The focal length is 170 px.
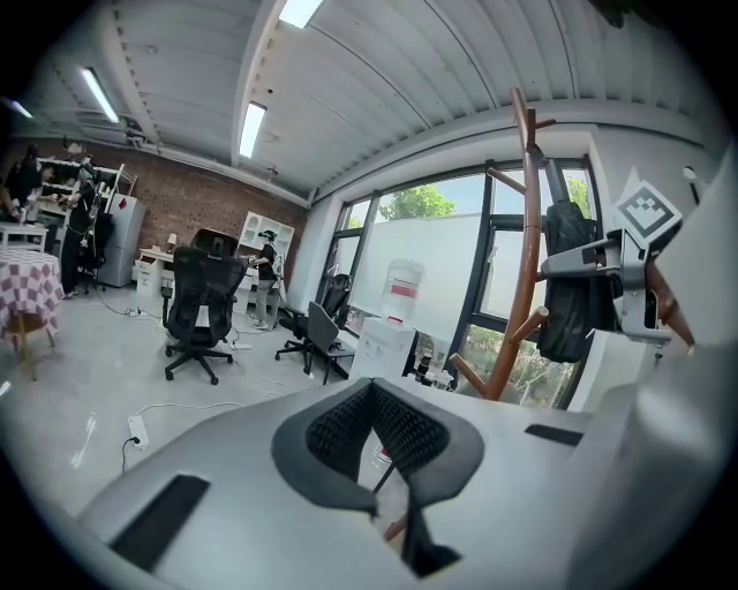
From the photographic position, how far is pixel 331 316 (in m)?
1.959

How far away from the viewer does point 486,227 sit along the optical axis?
48.90 inches

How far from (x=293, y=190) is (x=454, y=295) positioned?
12.632 feet

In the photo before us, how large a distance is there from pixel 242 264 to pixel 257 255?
2468mm

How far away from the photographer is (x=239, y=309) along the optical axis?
2.692 m

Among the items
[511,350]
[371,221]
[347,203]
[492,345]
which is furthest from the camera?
[347,203]

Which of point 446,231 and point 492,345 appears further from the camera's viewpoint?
point 446,231

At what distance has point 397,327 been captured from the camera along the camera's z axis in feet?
3.799

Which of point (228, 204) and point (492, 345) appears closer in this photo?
point (492, 345)

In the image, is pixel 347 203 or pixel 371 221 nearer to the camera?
pixel 371 221

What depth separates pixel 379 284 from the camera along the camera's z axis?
2.181 m

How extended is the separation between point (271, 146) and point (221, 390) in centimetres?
329.4

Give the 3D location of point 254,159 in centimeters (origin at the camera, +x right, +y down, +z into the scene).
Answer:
(-212.3, -251.6, 238.9)

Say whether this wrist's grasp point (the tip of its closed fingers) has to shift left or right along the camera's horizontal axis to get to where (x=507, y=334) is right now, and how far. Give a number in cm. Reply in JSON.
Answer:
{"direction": "right", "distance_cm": 22.4}

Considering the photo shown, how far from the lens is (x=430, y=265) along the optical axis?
5.561 feet

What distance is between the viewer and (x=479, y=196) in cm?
139.5

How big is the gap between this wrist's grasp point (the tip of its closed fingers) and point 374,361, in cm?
113.5

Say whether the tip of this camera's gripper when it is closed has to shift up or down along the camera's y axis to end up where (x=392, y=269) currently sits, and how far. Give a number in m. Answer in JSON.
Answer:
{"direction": "up", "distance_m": 0.242}

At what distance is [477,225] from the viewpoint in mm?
1384

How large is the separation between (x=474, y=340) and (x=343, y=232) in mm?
2607

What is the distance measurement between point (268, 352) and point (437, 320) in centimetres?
191.2

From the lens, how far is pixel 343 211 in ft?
10.339

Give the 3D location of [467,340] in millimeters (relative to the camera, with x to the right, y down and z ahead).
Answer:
(821, 379, 1321)

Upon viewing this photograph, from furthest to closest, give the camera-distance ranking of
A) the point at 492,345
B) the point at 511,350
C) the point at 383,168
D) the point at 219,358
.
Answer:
the point at 383,168, the point at 219,358, the point at 492,345, the point at 511,350

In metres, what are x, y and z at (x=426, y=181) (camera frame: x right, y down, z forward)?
(0.692, -1.390, 1.850)

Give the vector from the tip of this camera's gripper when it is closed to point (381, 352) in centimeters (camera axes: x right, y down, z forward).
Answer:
(7.2, 33.1, 103.5)

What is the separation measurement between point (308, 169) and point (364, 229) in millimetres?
1665
